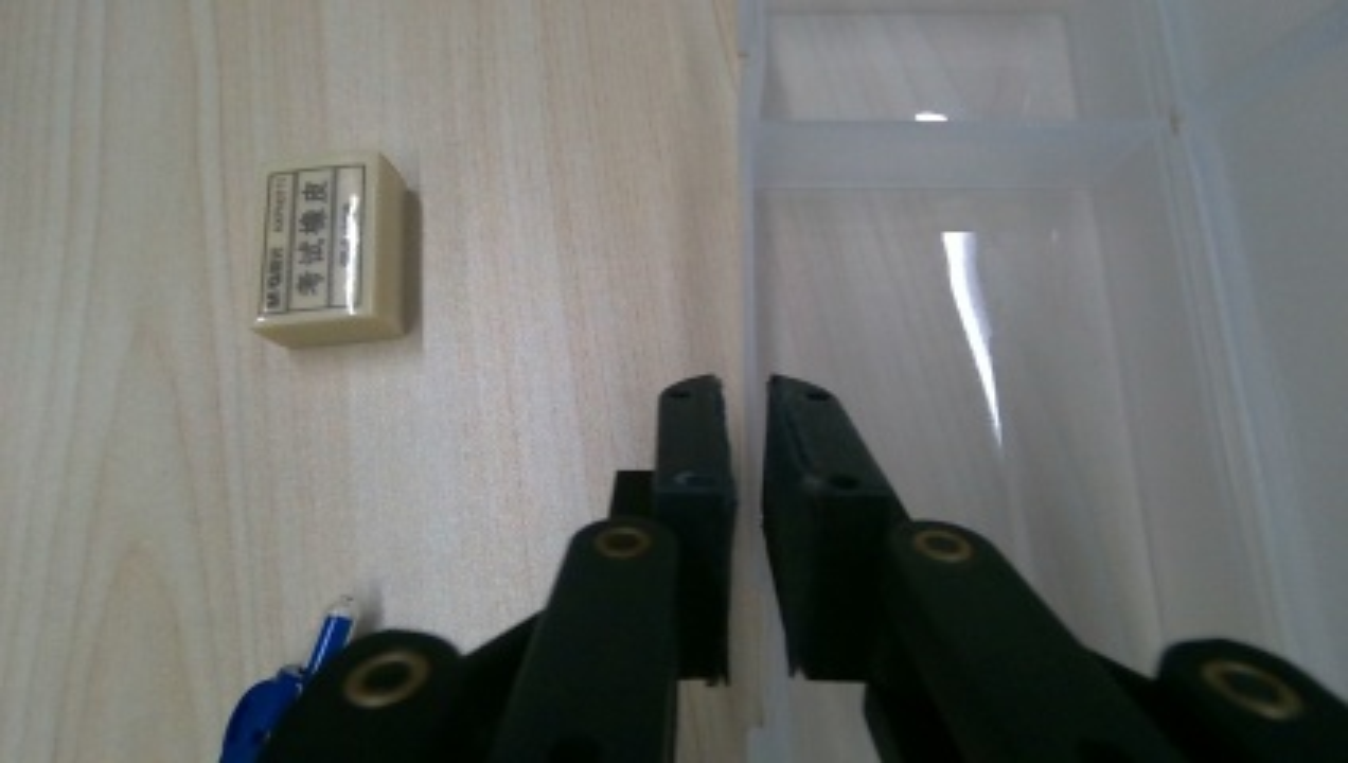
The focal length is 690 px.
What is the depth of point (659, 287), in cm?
12.9
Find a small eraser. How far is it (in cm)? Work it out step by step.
Position in the image: (329, 265)
Edge pixels: (329, 157), (329, 341)
Size in pixels = 341 - 157 = 184 px
Real size ≈ 3.3 cm
Depth = focal length × real size / size in pixels = 690 × 3.3 / 184 = 12.4 cm
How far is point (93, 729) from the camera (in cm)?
11.2
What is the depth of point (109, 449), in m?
0.12
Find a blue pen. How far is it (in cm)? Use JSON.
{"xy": [338, 621], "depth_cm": 11.2}
